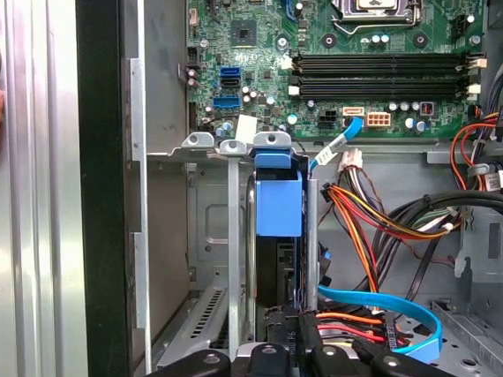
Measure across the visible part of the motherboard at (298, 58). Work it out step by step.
Physical span ≈ 23.8 cm
Endpoints: (188, 58), (484, 58)
Apparent span = 484 - 188 = 296 px
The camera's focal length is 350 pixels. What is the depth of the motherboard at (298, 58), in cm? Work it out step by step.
Depth = focal length * physical span / apparent span = 350 * 23.8 / 296 = 28.1 cm
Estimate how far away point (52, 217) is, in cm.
33.5
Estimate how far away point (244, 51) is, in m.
0.298
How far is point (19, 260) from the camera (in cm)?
34.0
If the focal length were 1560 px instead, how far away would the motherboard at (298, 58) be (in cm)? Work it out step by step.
Depth = focal length * physical span / apparent span = 1560 * 23.8 / 296 = 125.4 cm
